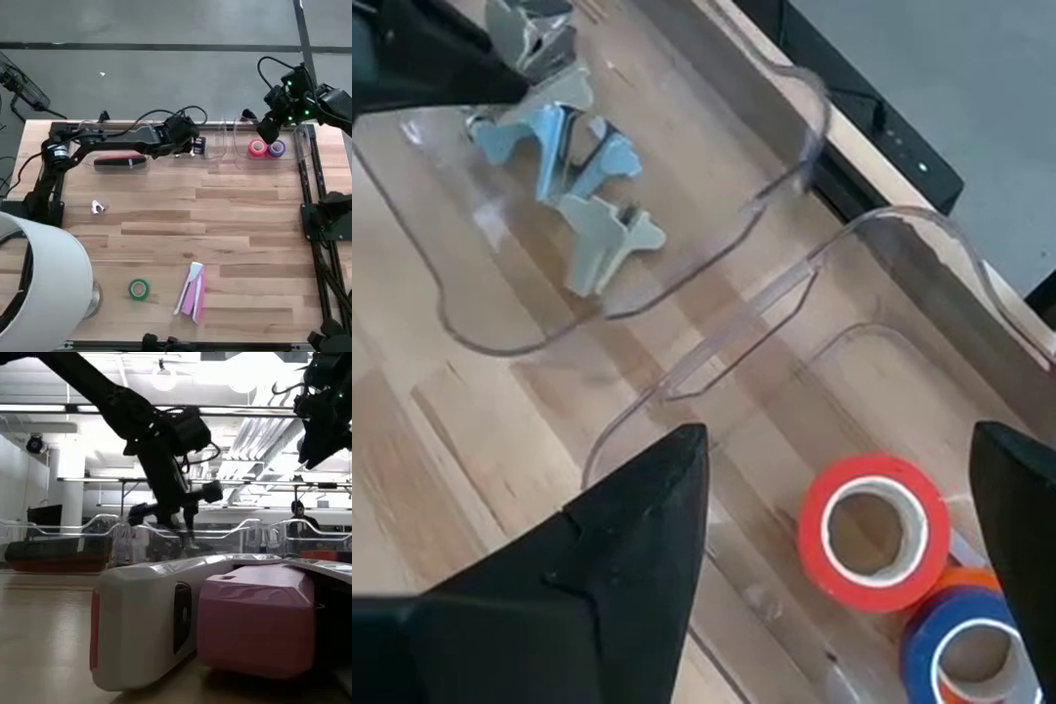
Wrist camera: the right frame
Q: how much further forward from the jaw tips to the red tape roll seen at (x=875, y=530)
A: Still 164 millimeters.
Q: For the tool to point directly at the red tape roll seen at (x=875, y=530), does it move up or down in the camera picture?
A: Down, as the camera sees it.
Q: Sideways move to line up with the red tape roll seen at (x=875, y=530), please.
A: 32 millimeters right, roughly.
